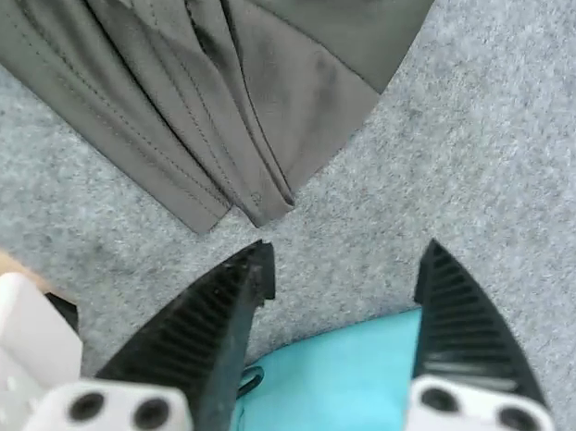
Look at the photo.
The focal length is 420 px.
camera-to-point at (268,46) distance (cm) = 17.6
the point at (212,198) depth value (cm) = 19.0
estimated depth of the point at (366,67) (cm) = 19.6
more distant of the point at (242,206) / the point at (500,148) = point at (500,148)
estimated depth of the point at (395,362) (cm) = 25.0
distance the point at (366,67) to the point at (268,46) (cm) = 4.9
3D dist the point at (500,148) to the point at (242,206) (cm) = 15.4
